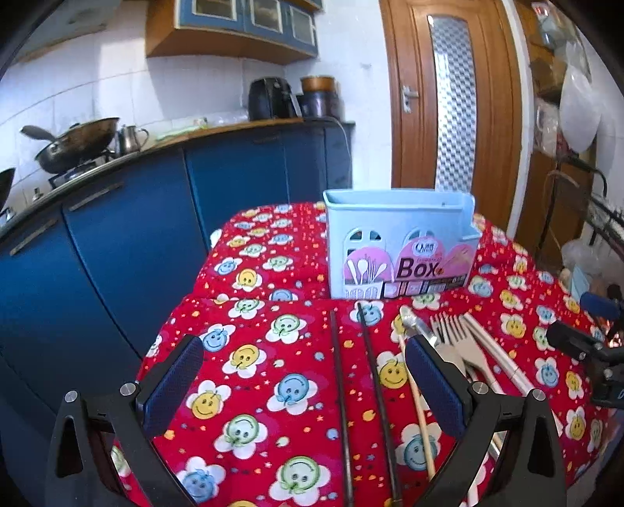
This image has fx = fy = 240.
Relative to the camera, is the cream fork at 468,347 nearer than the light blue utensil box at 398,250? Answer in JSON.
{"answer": true}
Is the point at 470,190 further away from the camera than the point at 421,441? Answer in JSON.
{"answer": true}
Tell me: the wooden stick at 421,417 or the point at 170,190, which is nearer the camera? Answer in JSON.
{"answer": "wooden stick at 421,417"}
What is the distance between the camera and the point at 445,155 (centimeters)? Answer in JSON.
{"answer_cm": 122}
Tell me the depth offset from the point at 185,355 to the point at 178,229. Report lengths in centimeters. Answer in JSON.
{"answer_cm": 54}
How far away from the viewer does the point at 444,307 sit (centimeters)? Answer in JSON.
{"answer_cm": 24}
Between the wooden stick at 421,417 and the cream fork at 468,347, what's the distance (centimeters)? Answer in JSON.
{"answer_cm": 9}
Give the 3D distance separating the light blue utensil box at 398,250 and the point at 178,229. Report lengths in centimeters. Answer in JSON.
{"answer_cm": 62}
